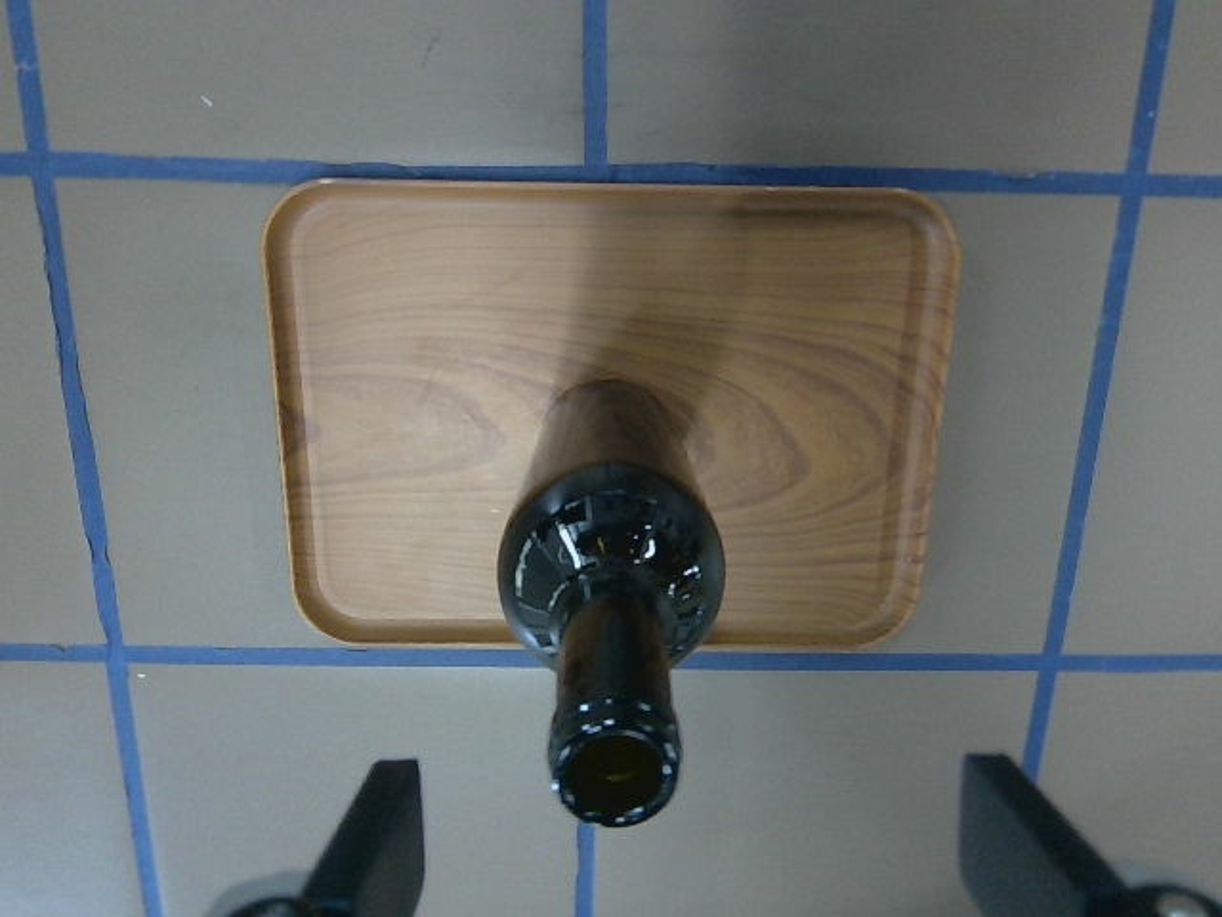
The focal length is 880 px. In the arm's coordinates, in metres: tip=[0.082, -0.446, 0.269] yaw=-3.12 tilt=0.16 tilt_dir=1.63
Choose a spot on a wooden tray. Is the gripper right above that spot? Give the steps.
Wooden tray: at (783, 314)
Where the gripper would land: (669, 662)
Offset right in the picture ≈ 0.068 m
Offset up in the picture ≈ 0.055 m
Picture right, in the arm's axes = (cos(yaw), sin(yaw)) = (cos(-3.12), sin(-3.12)) = (-1.000, -0.022)
Picture up, in the arm's axes = (-sin(yaw), cos(yaw)) = (0.022, -1.000)
Move = offset right × picture right + offset up × picture up = 0.068 × (-1.000, -0.022) + 0.055 × (0.022, -1.000) = (-0.067, -0.056) m
New position = tip + move = (0.082, -0.446) + (-0.067, -0.056) = (0.015, -0.502) m
Distance to move = √((-0.067)² + (-0.056)²) = 0.087 m
Lined up (within 0.02 m)? 0.087 ≥ 0.02, so no
